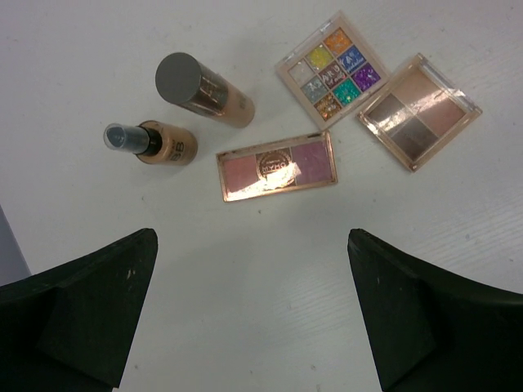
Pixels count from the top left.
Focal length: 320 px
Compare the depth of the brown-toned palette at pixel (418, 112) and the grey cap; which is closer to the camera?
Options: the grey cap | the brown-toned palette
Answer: the grey cap
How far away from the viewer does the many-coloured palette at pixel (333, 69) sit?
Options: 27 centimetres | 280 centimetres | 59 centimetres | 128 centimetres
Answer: 27 centimetres
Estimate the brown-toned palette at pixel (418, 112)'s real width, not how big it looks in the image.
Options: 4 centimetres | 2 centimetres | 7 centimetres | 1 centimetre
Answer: 7 centimetres
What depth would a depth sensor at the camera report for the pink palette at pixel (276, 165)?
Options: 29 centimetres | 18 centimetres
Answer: 29 centimetres
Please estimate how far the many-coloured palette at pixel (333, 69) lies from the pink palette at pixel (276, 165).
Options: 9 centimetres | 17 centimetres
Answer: 9 centimetres
